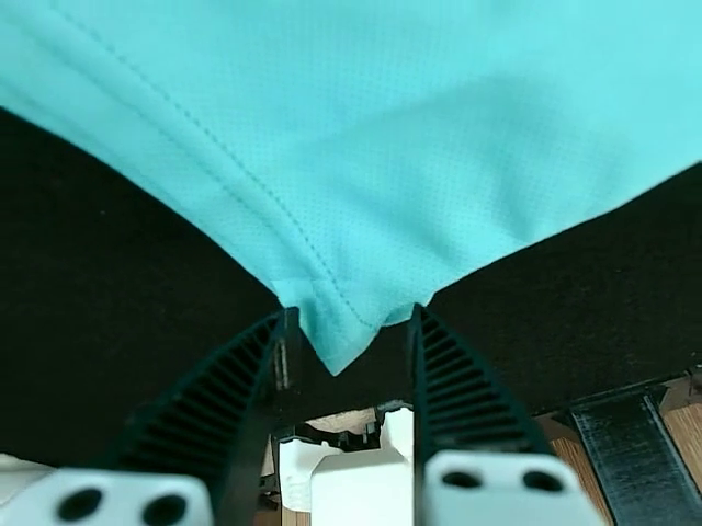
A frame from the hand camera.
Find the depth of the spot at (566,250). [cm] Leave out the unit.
16.0
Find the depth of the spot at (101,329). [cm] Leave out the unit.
17.4
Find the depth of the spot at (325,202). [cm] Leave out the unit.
12.8
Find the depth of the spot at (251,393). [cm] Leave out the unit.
10.0
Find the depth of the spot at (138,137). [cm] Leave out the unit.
11.8
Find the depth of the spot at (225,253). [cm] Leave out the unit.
15.4
